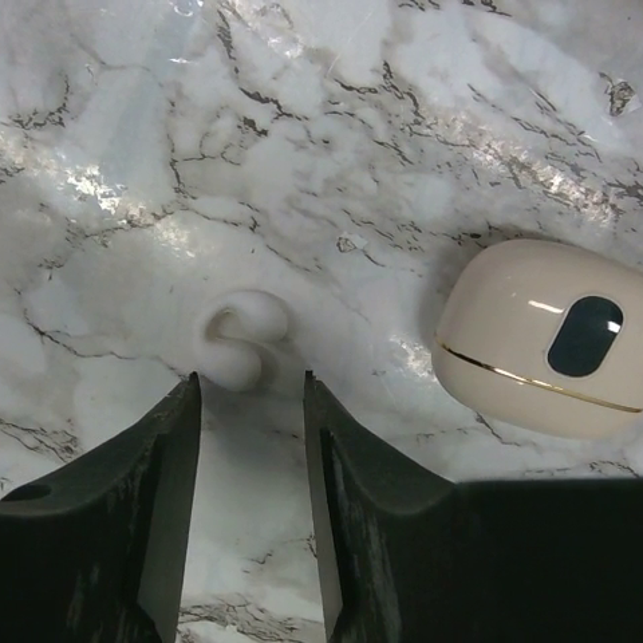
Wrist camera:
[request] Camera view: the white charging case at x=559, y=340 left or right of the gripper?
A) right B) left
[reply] A
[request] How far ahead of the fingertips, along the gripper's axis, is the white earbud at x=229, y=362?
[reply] 0.9 cm.
